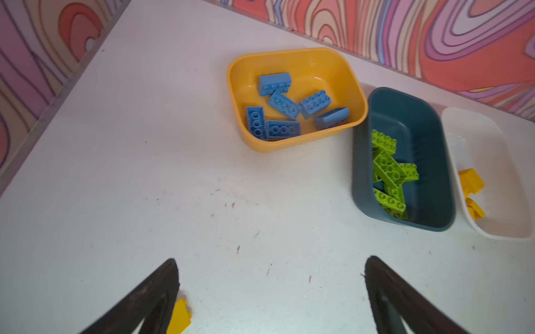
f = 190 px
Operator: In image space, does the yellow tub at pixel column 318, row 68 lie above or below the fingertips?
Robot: above
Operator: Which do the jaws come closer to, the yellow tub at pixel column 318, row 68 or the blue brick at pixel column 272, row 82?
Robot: blue brick
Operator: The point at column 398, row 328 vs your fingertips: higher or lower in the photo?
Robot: lower
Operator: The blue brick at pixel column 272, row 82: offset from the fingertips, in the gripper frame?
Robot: right: 0.010 m / up: 0.058 m / forward: 0.321 m
